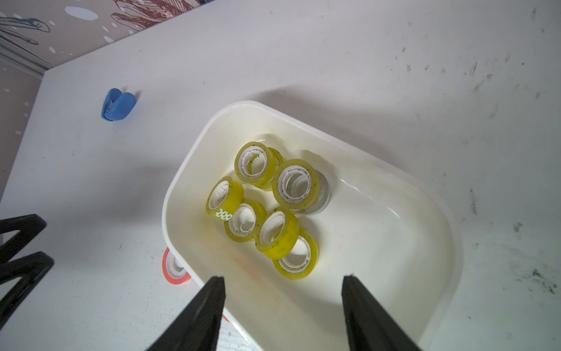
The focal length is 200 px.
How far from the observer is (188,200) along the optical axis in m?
0.232

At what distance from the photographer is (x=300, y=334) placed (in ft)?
0.602

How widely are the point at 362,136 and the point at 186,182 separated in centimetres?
20.7

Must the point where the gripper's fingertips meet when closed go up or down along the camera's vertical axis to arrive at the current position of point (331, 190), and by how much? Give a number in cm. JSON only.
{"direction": "up", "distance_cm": 3.3}

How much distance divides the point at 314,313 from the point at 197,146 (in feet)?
0.673

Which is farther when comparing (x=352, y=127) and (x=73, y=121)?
(x=73, y=121)

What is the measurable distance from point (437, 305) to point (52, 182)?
0.649m

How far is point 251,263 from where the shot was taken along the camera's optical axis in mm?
233

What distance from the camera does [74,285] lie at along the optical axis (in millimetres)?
322

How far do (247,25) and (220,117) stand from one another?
0.683 feet

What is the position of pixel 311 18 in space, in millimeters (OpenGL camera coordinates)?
(45, 214, -291)

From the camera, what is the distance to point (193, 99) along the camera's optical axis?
1.090 ft

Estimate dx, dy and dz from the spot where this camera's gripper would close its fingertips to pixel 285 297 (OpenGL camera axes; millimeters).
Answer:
(5, -74, -116)

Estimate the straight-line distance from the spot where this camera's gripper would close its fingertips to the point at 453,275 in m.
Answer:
0.111

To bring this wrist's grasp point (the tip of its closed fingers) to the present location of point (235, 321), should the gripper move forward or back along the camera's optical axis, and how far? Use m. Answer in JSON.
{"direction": "forward", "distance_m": 0.063}

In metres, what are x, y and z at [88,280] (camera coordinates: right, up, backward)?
(-0.306, -0.159, -0.313)

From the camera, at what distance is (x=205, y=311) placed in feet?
0.242

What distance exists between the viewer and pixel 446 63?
21.6 centimetres

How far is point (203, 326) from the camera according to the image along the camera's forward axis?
0.072 m

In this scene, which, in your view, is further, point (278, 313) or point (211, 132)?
point (211, 132)

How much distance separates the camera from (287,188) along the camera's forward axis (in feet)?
0.681

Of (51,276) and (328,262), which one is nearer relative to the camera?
(328,262)

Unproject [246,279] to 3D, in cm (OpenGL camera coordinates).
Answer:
(-3.8, -10.8, -21.4)

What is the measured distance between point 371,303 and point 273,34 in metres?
0.345

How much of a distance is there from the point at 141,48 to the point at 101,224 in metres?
0.342

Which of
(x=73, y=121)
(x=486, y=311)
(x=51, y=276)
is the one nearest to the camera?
(x=486, y=311)

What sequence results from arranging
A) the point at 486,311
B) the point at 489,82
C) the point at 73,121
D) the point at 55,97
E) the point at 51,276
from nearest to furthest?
the point at 486,311
the point at 489,82
the point at 51,276
the point at 73,121
the point at 55,97
